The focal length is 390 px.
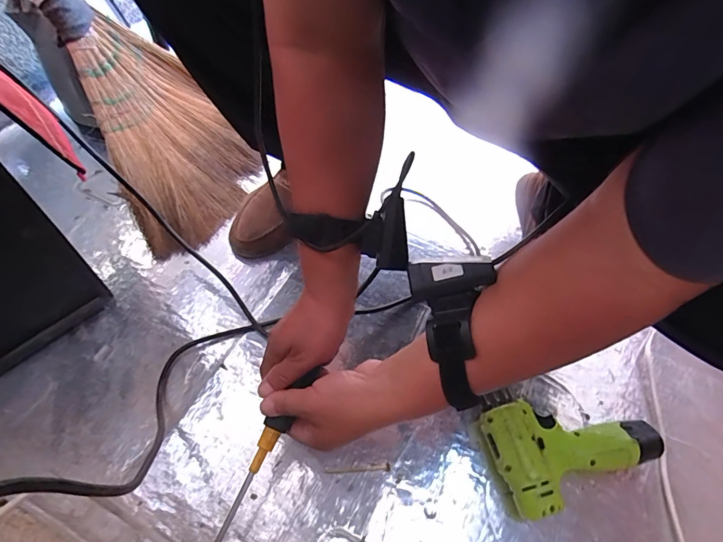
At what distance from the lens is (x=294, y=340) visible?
368mm

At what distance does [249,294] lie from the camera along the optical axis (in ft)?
1.82

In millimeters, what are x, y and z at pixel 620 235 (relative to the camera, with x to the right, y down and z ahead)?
(164, -22, 245)

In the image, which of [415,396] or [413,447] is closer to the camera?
[415,396]

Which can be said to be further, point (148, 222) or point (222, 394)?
point (148, 222)

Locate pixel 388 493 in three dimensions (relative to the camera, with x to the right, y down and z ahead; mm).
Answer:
(30, 251, 433)

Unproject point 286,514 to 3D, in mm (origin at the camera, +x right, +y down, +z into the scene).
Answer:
(-80, 262, 415)

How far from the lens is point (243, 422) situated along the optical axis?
466 millimetres

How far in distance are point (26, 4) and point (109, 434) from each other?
1.907 ft

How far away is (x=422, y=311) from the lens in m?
0.57

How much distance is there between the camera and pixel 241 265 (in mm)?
578

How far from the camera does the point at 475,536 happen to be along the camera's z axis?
0.41 meters

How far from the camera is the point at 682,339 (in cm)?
33.5

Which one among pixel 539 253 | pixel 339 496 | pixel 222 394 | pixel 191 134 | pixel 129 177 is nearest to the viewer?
pixel 539 253

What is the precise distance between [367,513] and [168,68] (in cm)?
70.6

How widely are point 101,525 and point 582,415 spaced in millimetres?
566

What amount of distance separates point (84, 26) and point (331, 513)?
0.66 m

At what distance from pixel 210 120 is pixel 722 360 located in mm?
737

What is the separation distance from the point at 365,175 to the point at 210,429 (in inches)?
13.49

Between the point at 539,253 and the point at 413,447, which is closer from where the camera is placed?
the point at 539,253

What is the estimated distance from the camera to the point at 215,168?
0.66 m

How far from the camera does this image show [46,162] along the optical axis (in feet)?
2.26

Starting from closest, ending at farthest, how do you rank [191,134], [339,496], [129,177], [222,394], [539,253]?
[539,253], [339,496], [222,394], [129,177], [191,134]
